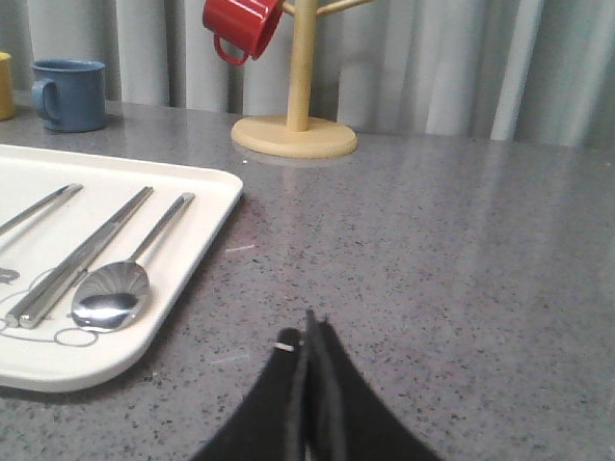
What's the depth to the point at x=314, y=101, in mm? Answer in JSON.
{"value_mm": 712}
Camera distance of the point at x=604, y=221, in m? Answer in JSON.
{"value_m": 0.446}
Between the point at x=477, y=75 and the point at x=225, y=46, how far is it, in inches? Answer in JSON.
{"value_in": 12.5}
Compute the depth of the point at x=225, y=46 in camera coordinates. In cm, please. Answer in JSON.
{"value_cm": 60.1}
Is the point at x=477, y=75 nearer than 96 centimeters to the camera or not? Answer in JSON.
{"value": true}
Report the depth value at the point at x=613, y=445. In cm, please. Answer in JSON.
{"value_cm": 21.7}
